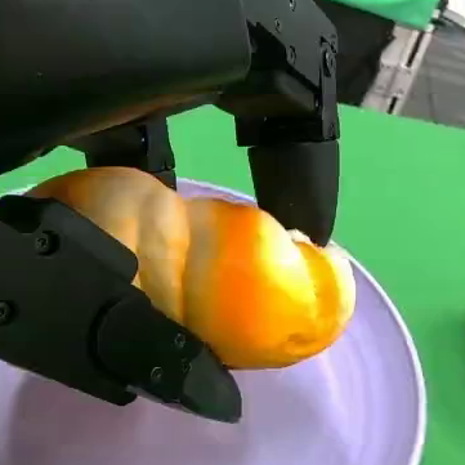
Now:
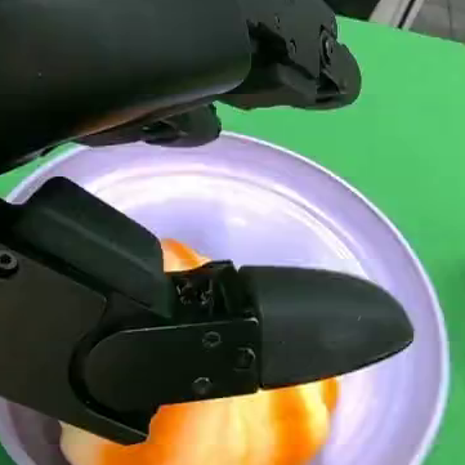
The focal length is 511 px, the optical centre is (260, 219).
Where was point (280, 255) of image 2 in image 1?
hidden
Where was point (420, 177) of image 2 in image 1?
[398, 233]
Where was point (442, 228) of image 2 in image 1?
[422, 281]
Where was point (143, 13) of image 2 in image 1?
on the gripper
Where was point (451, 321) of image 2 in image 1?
[435, 372]
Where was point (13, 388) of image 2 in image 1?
on the gripper
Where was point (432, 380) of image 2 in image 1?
[409, 424]
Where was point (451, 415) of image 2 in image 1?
out of view
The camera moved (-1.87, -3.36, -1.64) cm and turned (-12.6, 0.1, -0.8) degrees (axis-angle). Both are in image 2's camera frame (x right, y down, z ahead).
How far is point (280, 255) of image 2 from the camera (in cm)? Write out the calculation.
Same point in image 1: hidden, so can't triangulate
Depth by eye ≈ 25.7 cm
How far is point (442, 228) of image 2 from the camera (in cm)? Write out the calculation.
Same point in image 1: (422, 281)
Lens distortion: small
With the camera's turn undone = (422, 281) rotated by (12.6, -0.1, 0.8) degrees = (420, 170)
Shift in y = 170 - 228 = -58 px
Pixels from centre = 170 - 219 = -49 px
Depth = (focal length * move down - pixels from centre * move ahead) / shift = (511 * (-3.36) - (-49) * (-1.64)) / (-58) = (-1716.96 - 80.36) / (-58) = -1797.32 / (-58) = 31.0 cm
